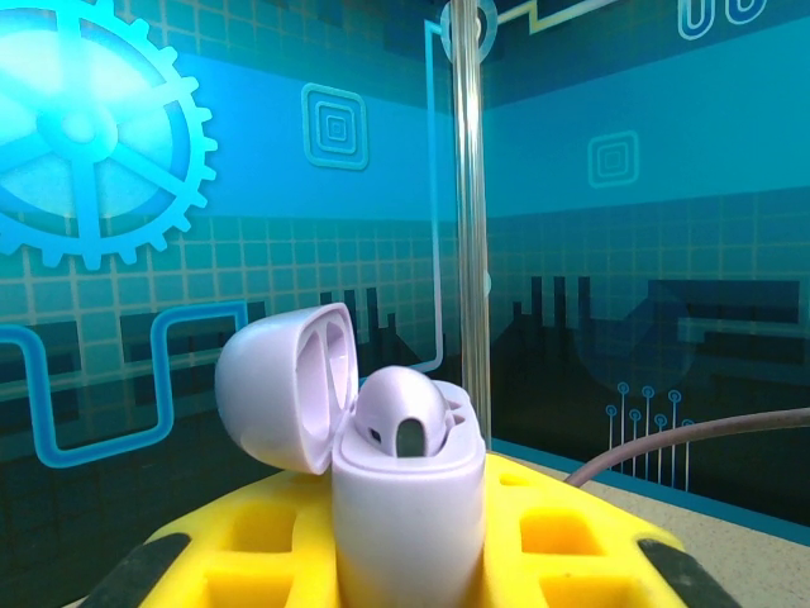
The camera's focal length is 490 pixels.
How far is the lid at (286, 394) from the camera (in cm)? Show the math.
Real size ≈ 2.3 cm
Edges: (286, 313), (286, 469)
Size in the image = 469 - 313 = 156 px
Depth = focal length * real size / size in the image = 490 * 2.3 / 156 = 7.2 cm
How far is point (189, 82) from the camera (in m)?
0.581
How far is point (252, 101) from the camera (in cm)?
63.5
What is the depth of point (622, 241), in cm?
72.7
